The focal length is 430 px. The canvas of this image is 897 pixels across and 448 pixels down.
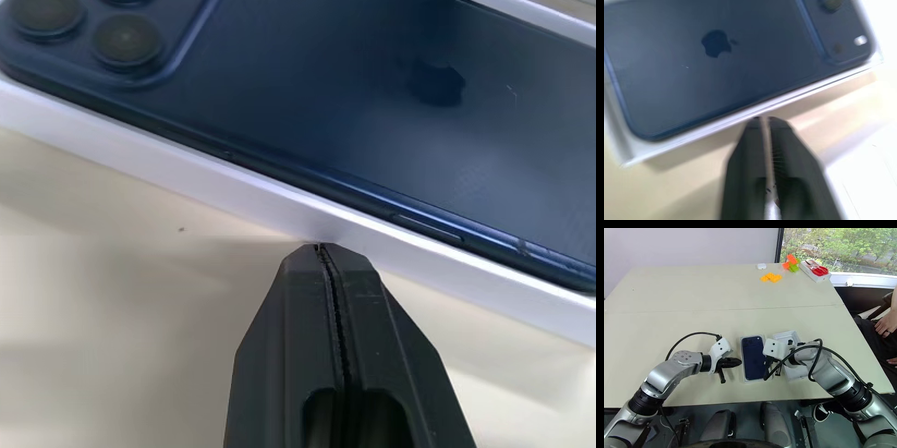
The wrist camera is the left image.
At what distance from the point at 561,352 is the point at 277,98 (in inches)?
3.54

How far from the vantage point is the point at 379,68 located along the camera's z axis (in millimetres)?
103

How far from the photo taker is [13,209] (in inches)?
3.77

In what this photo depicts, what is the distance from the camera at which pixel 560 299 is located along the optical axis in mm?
93

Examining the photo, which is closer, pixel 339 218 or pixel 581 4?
pixel 339 218

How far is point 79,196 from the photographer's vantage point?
99mm

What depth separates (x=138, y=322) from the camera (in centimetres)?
9.1

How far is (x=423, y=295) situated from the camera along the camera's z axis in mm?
99

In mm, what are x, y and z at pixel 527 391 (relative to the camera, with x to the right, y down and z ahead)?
(53, 39, 101)

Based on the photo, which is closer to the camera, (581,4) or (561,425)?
(561,425)

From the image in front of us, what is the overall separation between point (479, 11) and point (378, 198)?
0.221ft

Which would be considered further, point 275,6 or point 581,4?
point 581,4

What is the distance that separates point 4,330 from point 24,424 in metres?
0.020

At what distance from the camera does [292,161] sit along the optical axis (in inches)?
3.48

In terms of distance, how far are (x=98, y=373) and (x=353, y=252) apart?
0.058 m

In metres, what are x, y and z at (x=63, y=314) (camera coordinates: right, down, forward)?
(-0.050, 0.019, 0.090)

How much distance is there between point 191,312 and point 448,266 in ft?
0.183

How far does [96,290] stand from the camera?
93 millimetres

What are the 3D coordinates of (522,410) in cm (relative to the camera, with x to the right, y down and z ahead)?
(5.1, 4.3, 9.9)

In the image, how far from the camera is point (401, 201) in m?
0.090

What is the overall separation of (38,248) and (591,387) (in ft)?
0.435
